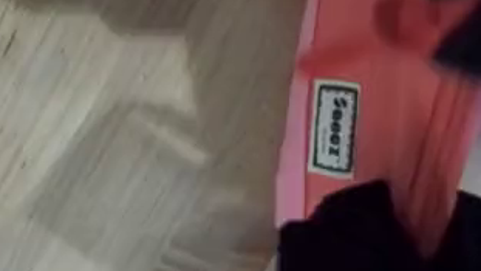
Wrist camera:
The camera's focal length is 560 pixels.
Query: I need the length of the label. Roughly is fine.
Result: 34 mm
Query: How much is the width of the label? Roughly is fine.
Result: 17 mm
